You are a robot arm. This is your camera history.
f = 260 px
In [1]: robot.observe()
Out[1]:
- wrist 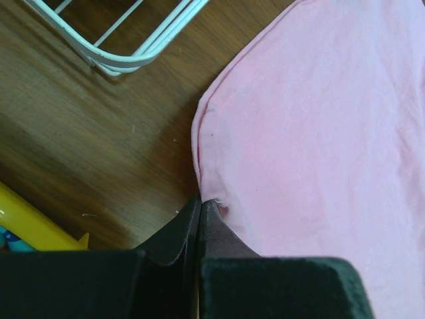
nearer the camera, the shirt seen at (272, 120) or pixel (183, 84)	pixel (183, 84)
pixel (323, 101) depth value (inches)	11
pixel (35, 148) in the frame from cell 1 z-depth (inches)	7
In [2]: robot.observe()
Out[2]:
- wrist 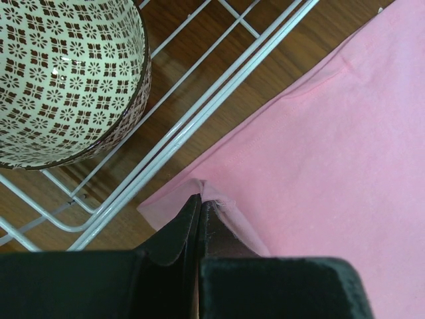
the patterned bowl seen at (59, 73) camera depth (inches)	7
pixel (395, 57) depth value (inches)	10
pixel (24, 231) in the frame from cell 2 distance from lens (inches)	8
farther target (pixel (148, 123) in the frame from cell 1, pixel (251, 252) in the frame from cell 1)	pixel (148, 123) in the frame from cell 1
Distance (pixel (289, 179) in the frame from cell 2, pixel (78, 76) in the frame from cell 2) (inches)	7
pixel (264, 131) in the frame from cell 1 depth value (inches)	10
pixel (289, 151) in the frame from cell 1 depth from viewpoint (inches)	11
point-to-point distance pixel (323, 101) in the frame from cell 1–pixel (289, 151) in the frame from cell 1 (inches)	3
